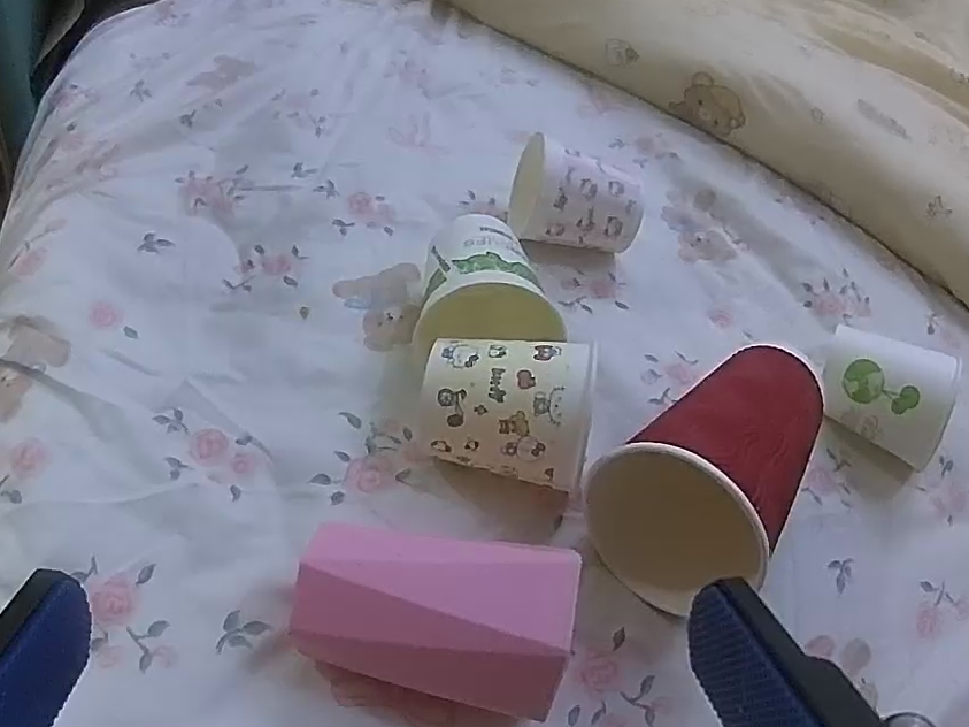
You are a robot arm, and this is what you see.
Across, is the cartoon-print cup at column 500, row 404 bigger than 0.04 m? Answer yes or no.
yes
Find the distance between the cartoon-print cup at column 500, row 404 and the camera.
Somewhere near 0.286 m.
